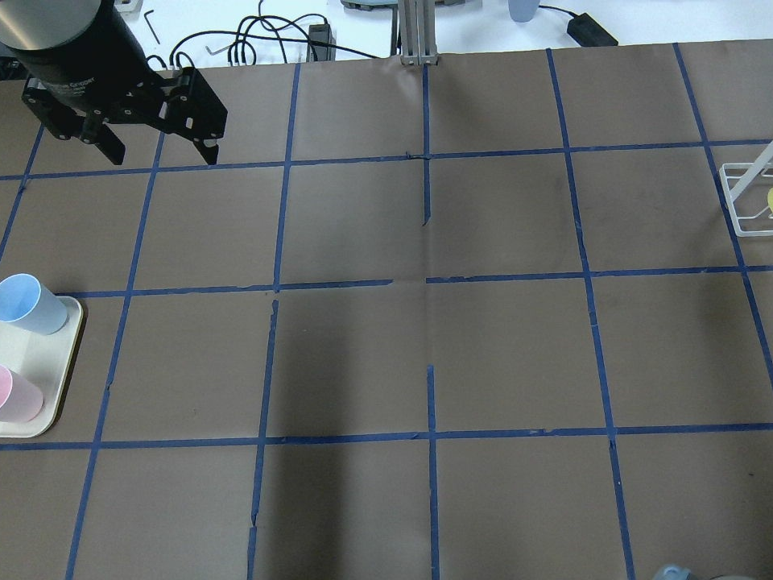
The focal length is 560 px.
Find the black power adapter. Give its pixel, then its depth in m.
(581, 27), 1.172 m
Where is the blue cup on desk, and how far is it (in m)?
(520, 10), 1.184 m
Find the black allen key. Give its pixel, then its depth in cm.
(146, 14), 129.1 cm
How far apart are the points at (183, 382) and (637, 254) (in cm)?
71.9
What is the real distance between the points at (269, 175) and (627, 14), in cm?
83.8
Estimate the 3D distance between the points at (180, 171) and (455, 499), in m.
0.72
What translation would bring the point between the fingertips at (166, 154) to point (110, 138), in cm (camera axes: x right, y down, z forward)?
-4.4, -1.1, -1.7
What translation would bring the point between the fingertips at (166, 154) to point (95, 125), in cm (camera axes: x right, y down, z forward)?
-2.8, -0.7, -6.9
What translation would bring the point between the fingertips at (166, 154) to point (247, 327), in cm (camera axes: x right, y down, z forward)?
-2.2, 18.7, 33.2
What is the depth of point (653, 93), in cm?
100.7
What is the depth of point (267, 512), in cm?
75.4
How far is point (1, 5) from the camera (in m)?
0.33
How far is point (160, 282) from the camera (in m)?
0.91
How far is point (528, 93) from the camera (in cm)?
103.0
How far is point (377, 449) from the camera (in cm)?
77.9
